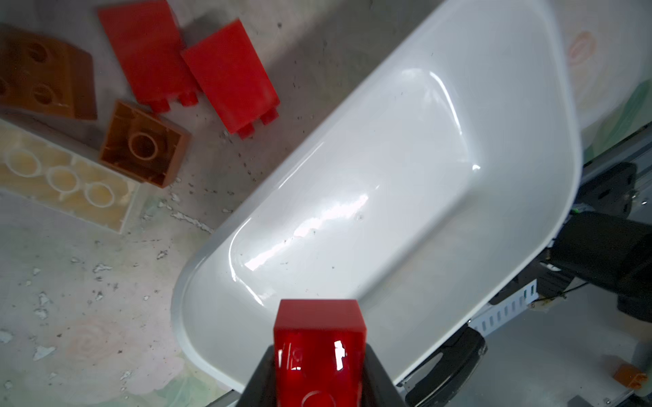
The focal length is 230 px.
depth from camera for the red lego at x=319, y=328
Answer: about 7.5 cm
